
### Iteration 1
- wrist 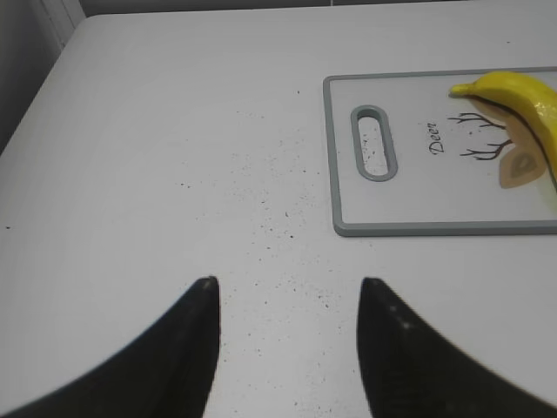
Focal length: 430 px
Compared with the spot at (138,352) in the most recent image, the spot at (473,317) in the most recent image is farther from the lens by 25.1 cm.
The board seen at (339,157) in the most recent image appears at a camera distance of 45.0 cm.

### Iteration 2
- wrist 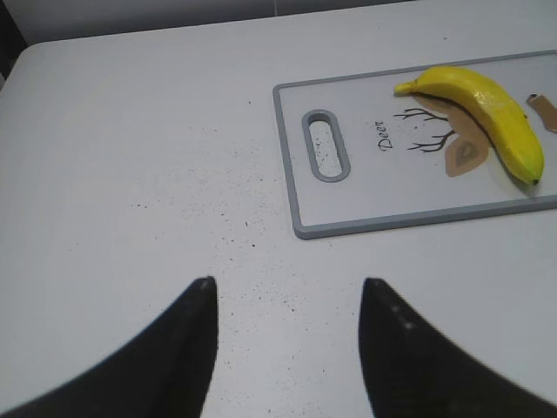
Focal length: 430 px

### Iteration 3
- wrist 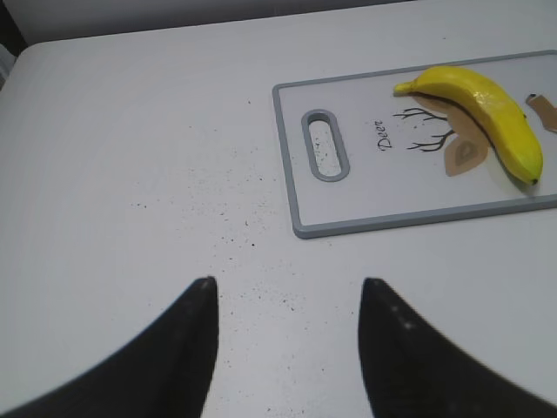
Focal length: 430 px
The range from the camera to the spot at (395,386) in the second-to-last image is 8.8 cm.
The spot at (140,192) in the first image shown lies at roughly 43.5 cm from the camera.
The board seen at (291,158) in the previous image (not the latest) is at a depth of 46.2 cm.
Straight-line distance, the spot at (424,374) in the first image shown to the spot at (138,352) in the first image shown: 5.6 cm.
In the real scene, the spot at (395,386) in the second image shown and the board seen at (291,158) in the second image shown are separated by 38.3 cm, point to point.
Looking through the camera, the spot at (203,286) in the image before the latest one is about 10.9 cm away.
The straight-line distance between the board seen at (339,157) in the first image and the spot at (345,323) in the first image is 18.2 cm.
